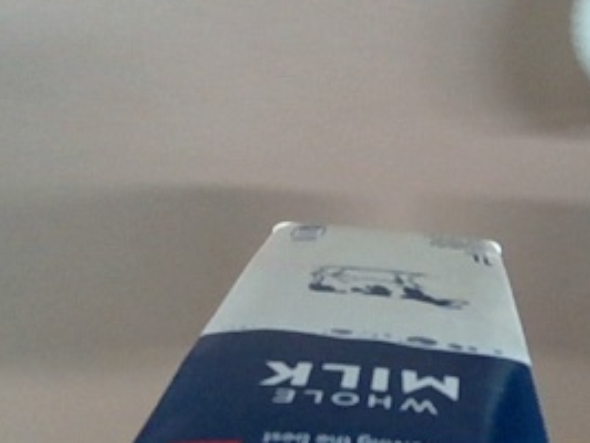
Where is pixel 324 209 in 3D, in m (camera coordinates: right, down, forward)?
(0.015, -0.005, 0.419)

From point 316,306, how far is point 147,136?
0.256m

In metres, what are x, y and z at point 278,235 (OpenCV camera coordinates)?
(-0.004, 0.004, 0.229)

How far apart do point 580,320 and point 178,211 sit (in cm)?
20.6

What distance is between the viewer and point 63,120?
42.4 centimetres

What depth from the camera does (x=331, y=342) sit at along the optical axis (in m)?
0.165

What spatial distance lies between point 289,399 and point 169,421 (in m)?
0.020

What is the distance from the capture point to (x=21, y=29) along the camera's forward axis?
413mm

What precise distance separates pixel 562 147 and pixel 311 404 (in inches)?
11.33

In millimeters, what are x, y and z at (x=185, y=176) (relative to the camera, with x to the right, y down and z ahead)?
(-51, -21, 423)

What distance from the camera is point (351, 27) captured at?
0.393 metres

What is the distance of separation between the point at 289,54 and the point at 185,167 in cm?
7.4

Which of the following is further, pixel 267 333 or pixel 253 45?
pixel 253 45

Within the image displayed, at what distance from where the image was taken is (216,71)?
1.336 ft

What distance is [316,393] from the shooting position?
0.477 feet

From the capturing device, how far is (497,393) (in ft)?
0.486

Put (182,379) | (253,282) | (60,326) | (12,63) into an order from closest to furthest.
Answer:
(182,379) < (253,282) < (12,63) < (60,326)

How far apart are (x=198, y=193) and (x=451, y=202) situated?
4.79 inches

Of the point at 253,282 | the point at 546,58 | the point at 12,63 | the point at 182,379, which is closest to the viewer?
the point at 182,379

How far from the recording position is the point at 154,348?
453mm

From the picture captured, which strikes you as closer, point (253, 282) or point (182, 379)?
point (182, 379)

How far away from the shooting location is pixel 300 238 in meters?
0.229
